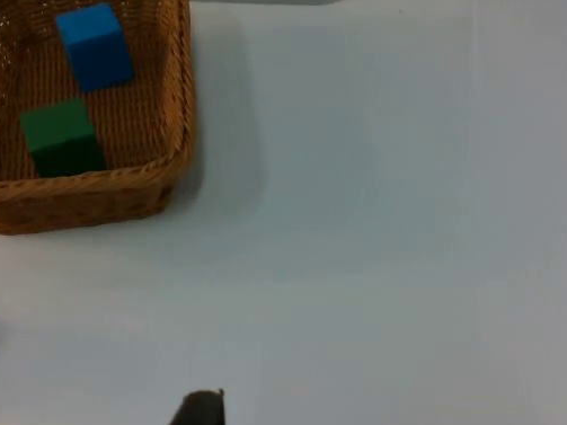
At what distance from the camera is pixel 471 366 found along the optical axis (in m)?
0.433

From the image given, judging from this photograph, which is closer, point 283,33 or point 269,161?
point 269,161

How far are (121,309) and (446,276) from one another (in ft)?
0.747

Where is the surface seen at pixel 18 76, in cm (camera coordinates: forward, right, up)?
(63.9, -24.5, 12.6)

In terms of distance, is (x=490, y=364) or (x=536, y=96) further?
(x=536, y=96)

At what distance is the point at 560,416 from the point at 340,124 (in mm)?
295

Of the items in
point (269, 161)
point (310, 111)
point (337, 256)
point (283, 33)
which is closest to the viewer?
point (337, 256)

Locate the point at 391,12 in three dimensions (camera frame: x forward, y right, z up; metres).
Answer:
(0.713, 0.108, 0.200)

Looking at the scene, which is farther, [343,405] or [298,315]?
[298,315]

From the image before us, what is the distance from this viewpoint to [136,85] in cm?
62.8

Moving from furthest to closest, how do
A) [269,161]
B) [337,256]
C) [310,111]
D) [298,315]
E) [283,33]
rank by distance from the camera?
[283,33]
[310,111]
[269,161]
[337,256]
[298,315]

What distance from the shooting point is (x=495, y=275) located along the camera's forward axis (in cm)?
48.3

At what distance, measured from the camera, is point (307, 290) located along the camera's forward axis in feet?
1.566

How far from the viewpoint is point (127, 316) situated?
466 millimetres

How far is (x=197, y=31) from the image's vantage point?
704 mm

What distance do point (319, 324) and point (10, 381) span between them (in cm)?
20.4

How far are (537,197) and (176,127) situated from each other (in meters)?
0.276

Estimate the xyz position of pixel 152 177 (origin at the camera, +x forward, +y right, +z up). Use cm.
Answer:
(46.4, -8.9, 2.4)

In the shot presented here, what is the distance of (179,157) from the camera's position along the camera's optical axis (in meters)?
0.475

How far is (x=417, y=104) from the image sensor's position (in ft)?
2.014

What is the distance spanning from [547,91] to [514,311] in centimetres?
24.4

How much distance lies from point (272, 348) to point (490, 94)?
32.0cm

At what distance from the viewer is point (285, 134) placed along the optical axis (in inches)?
23.27
